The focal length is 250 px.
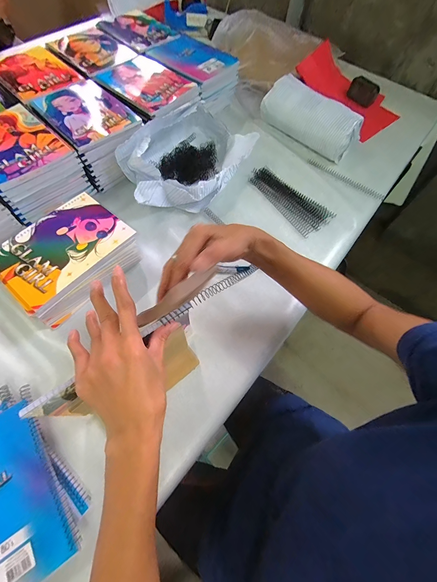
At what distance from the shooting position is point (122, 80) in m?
0.581

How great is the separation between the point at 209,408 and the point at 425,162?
4.161ft

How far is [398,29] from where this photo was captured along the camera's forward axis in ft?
2.552

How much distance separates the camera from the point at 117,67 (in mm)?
609

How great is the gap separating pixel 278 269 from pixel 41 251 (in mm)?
386

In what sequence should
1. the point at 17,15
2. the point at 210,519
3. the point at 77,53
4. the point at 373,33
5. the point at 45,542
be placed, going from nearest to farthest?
the point at 45,542 < the point at 210,519 < the point at 77,53 < the point at 373,33 < the point at 17,15

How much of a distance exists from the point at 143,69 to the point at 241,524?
37.90 inches

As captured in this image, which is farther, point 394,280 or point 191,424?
point 394,280

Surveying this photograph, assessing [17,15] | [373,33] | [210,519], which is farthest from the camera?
[17,15]

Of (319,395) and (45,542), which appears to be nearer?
(45,542)

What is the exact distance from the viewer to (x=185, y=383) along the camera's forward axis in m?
0.390

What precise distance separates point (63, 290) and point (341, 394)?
1.326 metres

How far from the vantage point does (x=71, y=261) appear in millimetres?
404

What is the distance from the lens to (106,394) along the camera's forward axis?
22.2 centimetres

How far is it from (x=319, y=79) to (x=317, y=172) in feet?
1.311

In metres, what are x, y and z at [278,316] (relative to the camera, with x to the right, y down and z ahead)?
(0.114, 0.049, 0.467)

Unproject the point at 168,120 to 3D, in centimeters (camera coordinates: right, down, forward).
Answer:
(-10.8, -36.7, 53.2)

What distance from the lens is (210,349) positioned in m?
0.422

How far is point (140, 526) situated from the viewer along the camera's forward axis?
0.209 m

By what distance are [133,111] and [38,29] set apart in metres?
1.203

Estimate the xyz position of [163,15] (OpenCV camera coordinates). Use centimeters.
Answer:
(-20.6, -103.4, 92.7)

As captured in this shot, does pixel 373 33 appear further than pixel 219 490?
Yes

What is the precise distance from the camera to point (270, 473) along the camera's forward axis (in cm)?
36.3
